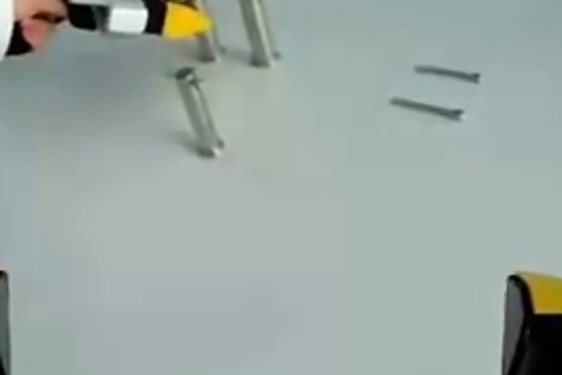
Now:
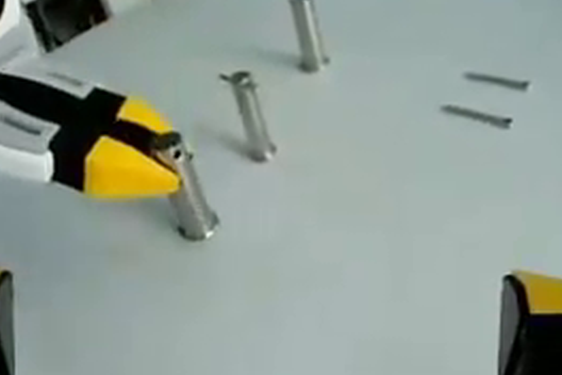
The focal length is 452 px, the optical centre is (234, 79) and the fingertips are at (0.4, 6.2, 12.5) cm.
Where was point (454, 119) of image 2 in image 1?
[404, 112]
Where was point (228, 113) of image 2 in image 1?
[175, 110]
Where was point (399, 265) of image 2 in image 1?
[349, 260]
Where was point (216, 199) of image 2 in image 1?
[165, 196]
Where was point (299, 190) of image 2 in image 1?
[248, 187]
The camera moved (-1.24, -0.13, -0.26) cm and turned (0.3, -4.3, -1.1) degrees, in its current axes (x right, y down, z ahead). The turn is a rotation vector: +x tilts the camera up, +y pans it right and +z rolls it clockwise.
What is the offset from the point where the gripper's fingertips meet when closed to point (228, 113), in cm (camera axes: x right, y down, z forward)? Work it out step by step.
Same point in image 1: (175, 110)
Lens distortion: too large to triangulate
Depth ~ 36.9 cm
Right of the camera = (x - centre x) * depth / focal length = (228 - 234) * 36.9 / 452 = -0.5 cm
Down from the camera = (y - centre y) * depth / focal length = (113 - 79) * 36.9 / 452 = 2.8 cm
From the fingertips = (right, down, depth) - fingertips = (-0.5, 2.8, 36.9) - (0.4, 6.2, 12.5) = (-0.9, -3.4, 24.4) cm
Would closing now pinch that exact spot? no
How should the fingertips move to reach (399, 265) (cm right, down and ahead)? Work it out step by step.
Same point in image 1: (349, 260)
Lens distortion: too large to triangulate
Depth ~ 19.8 cm
Right of the camera ~ 8.1 cm
Down from the camera ~ 9.1 cm
From the fingertips = (right, down, depth) - fingertips = (8.1, 9.1, 19.8) - (0.4, 6.2, 12.5) = (7.7, 2.9, 7.3) cm
Would closing now pinch that exact spot? no
